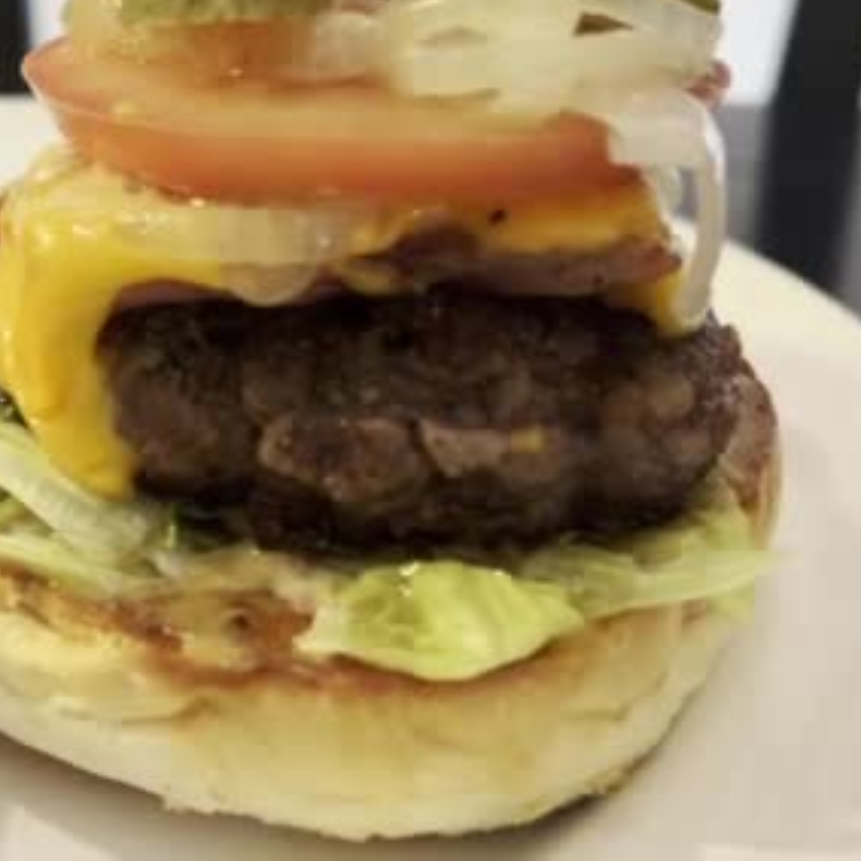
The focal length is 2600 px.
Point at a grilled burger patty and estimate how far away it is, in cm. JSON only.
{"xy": [424, 415], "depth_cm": 31.9}
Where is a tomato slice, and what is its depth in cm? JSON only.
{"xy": [311, 138], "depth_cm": 31.5}
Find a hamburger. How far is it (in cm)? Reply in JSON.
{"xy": [302, 384], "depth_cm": 32.2}
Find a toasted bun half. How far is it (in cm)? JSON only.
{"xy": [336, 716], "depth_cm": 31.4}
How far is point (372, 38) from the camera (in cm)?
32.3
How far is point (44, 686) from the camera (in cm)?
32.3
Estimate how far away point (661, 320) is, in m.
0.331
